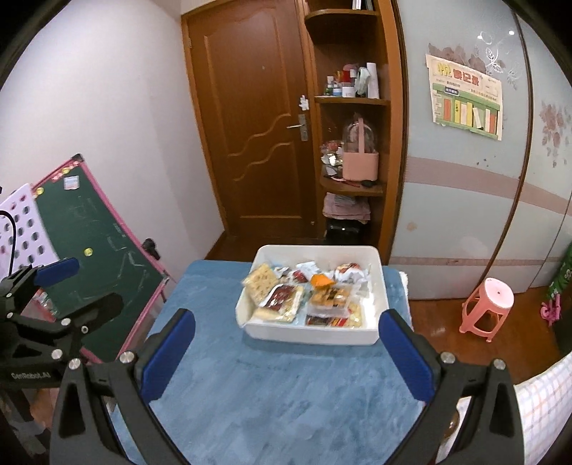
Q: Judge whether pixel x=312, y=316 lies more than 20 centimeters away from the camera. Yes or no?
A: yes
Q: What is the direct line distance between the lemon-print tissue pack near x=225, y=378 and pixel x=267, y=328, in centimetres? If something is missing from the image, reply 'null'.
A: null
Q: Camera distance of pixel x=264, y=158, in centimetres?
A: 153.0
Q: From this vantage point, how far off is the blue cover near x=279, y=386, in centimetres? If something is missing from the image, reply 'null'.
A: 37.4
